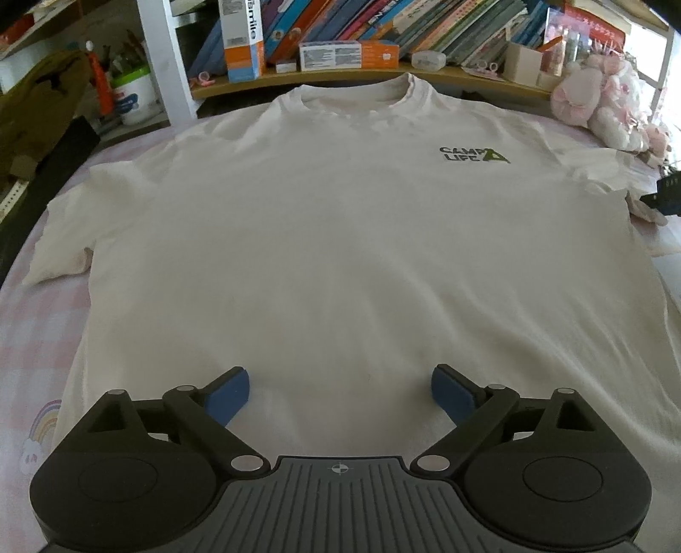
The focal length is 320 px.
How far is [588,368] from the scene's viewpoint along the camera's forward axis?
0.14 meters

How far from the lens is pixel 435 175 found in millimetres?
258

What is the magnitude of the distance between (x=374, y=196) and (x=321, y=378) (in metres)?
0.15

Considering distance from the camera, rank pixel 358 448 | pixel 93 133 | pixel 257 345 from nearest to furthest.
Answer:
1. pixel 358 448
2. pixel 257 345
3. pixel 93 133

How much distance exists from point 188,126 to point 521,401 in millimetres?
474

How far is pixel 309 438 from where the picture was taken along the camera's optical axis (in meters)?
0.13

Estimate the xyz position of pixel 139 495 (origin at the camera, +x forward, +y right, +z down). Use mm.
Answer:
(42, -39, 39)

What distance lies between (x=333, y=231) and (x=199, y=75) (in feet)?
1.25

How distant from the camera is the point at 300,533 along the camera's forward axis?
41mm

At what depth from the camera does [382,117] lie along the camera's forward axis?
0.33 metres

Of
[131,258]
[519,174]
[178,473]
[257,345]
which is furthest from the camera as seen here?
[519,174]

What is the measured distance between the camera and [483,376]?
0.15 m

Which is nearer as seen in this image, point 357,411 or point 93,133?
point 357,411

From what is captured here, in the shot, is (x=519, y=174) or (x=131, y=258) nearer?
(x=131, y=258)

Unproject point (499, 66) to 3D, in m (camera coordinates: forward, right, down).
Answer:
(0.401, 0.279, -0.398)

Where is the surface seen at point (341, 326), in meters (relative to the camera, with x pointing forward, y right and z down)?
(0.170, 0.000, 0.019)

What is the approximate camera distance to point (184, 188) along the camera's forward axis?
26.0 cm

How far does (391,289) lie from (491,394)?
0.329 ft

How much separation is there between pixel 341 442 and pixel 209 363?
81 mm

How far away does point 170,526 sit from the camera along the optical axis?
37 millimetres

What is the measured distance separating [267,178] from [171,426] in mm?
227

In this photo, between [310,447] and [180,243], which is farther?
[180,243]

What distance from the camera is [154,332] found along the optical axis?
0.17m
